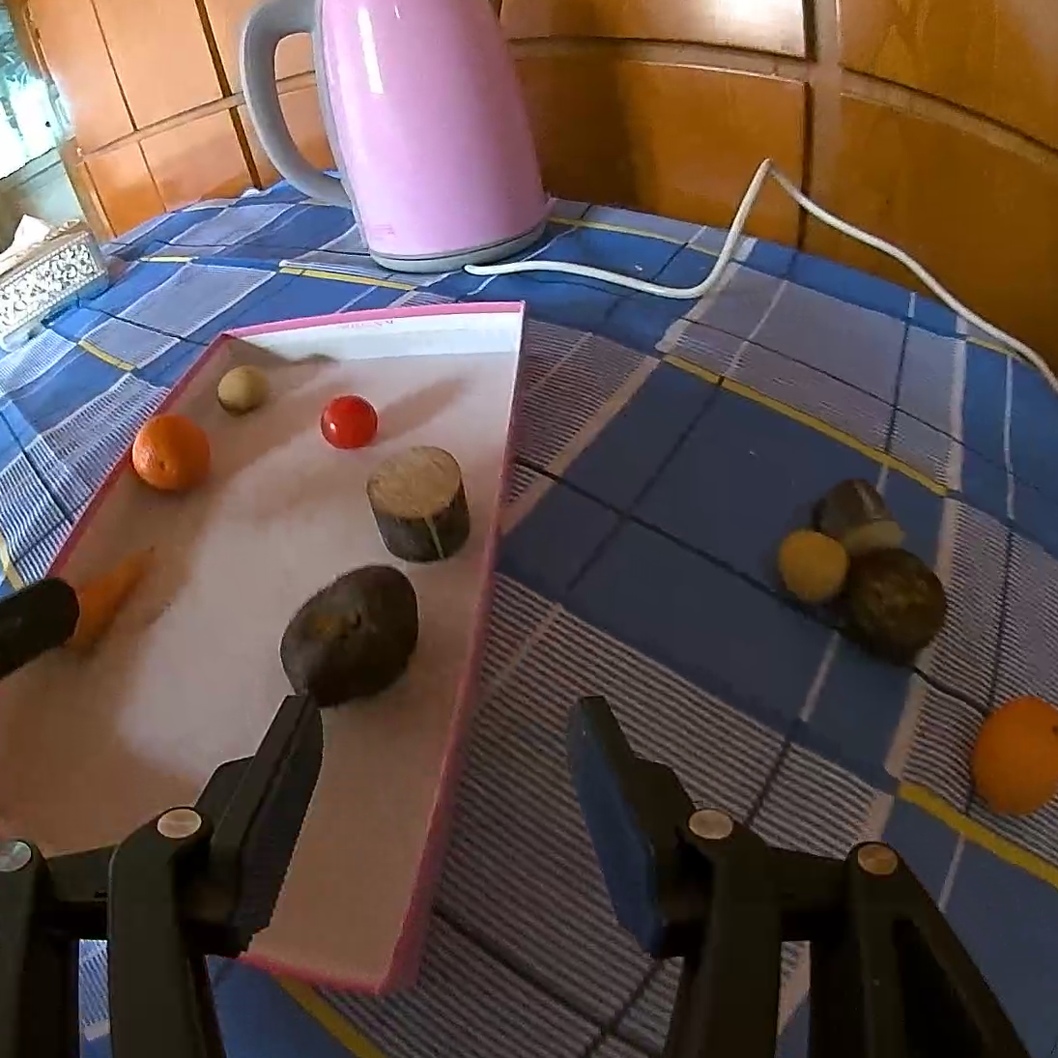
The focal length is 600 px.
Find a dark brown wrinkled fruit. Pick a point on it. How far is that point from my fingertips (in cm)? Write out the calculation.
Where the fingertips would meet: pixel (448, 713), depth ≈ 12.9 cm
Dark brown wrinkled fruit: pixel (346, 644), depth ≈ 17.0 cm
Ahead = object depth − fingertip depth = 17.0 − 12.9 = 4.1 cm
Right of the fingertips ≈ -3.0 cm
Down from the fingertips ≈ -0.9 cm
Distance = √(ahead² + right² + down²) = √(4.1² + (-3.0)² + (-0.9)²) = 5.2 cm
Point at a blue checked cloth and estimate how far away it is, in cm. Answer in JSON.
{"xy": [678, 436], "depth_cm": 25.2}
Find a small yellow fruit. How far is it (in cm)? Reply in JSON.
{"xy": [813, 561], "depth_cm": 18.0}
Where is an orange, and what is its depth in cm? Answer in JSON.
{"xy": [168, 453], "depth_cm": 25.4}
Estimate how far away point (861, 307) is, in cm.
30.1
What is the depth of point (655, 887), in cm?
6.6
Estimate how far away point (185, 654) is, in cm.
21.3
